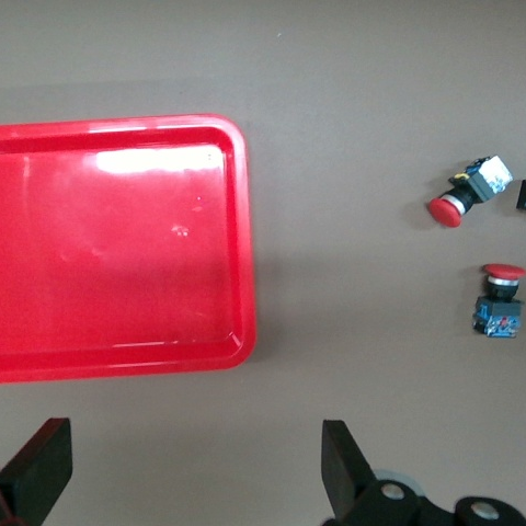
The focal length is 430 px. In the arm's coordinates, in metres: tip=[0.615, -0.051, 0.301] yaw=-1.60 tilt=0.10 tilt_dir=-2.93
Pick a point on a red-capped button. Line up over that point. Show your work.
Red-capped button: pixel (444, 210)
Spot straight below the gripper: (208, 273)
Error right in the picture ≈ 0.246 m
Error up in the picture ≈ 0.065 m
Picture right, in the arm's axes = (cos(yaw), sin(yaw)) = (cos(-1.60), sin(-1.60)) = (-0.029, -1.000)
Picture up, in the arm's axes = (-sin(yaw), cos(yaw)) = (1.000, -0.029)
Move = error right * picture right + error up * picture up = 0.246 * (-0.029, -1.000) + 0.065 * (1.000, -0.029) = (0.058, -0.248) m
Goal = tip + move = (0.615, -0.051) + (0.058, -0.248) = (0.673, -0.299) m
Distance to move = sqrt(0.058^2 + (-0.248)^2) = 0.255 m
Already lined up (within 0.02 m)? 0.255 >= 0.02, so no
